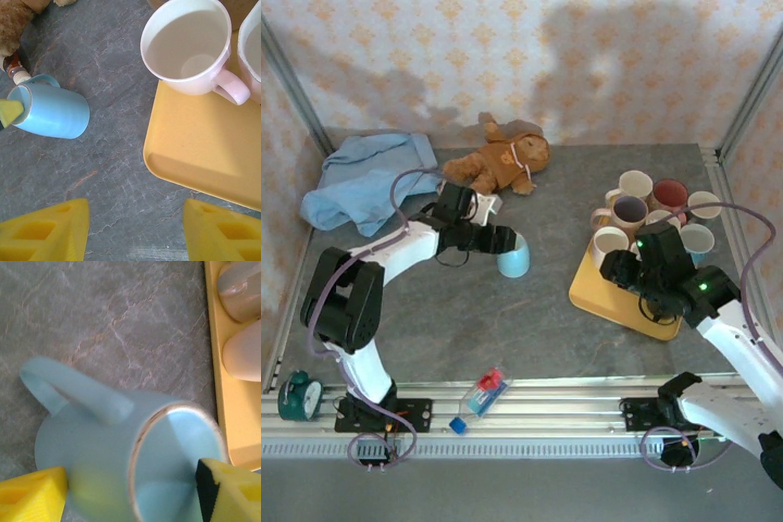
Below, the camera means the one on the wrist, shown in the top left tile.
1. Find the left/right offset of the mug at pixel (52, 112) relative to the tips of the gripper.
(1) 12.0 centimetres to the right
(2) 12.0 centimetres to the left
(2) 12.0 centimetres to the left
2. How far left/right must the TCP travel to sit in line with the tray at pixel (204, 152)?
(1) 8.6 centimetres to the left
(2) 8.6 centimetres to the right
(2) 8.6 centimetres to the right
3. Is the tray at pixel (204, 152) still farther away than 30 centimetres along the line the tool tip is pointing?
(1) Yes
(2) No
(2) No
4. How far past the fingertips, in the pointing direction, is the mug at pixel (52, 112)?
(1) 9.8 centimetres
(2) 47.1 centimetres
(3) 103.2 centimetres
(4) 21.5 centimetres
(4) 21.5 centimetres
